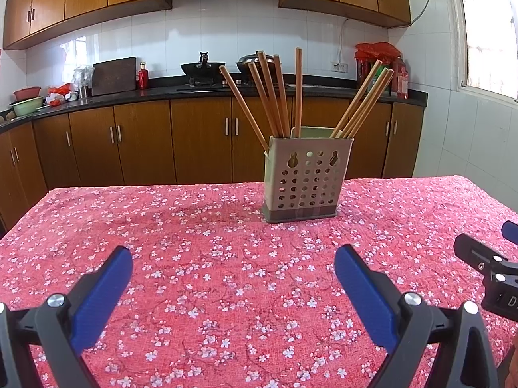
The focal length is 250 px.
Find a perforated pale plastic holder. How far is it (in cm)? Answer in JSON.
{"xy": [306, 169], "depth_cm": 35.5}
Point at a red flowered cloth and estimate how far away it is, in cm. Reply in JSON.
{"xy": [235, 329], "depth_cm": 20.9}
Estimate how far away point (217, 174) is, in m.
1.60
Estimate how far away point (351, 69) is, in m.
1.85
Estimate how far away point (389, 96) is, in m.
1.45
